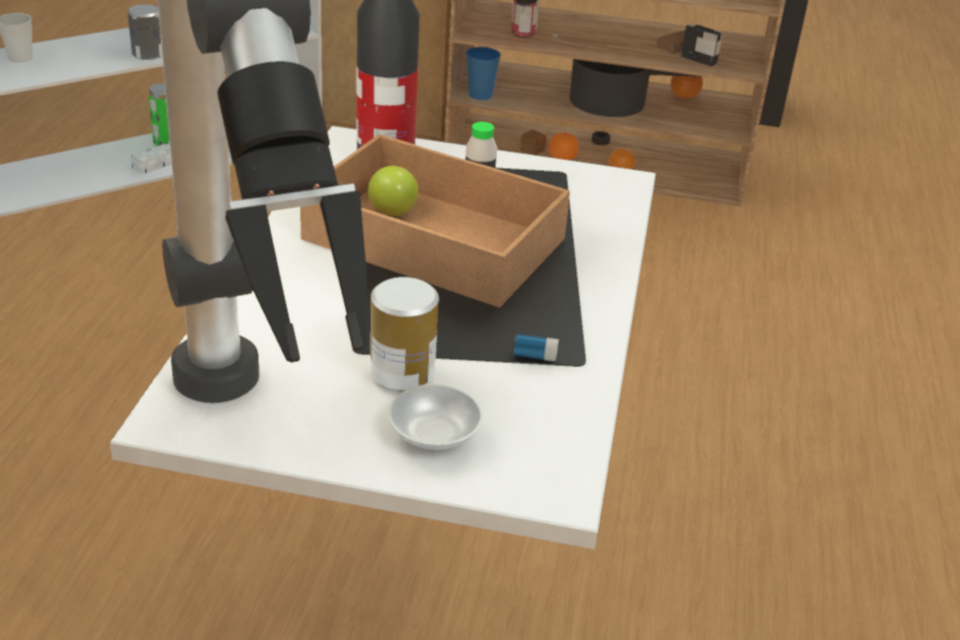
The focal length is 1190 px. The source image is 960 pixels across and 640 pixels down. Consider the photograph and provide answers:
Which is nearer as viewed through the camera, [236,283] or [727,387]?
[236,283]

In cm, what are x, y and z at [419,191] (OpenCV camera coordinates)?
(-8.7, -18.5, 171.9)

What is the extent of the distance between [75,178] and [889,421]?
1.952 metres

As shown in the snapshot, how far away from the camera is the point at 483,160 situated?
1.683m

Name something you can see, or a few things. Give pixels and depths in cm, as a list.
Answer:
- battery (536, 347): 139.9 cm
- bowl (435, 416): 131.4 cm

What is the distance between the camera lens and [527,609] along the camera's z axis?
1883 millimetres

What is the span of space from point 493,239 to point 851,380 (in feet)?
3.677

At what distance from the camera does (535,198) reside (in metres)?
1.630

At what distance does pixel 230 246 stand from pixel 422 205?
494 millimetres

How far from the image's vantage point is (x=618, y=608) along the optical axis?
189.7 centimetres

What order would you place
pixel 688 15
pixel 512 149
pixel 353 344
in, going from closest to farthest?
pixel 353 344, pixel 512 149, pixel 688 15

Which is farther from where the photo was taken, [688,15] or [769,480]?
[688,15]

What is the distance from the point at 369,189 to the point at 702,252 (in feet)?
4.460

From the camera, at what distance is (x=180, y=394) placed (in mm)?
1324

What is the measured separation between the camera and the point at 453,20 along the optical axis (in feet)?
9.474

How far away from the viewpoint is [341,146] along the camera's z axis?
1.840 metres

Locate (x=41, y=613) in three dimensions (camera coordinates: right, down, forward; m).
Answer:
(-0.668, 0.447, 1.817)

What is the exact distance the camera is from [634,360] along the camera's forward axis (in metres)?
2.447
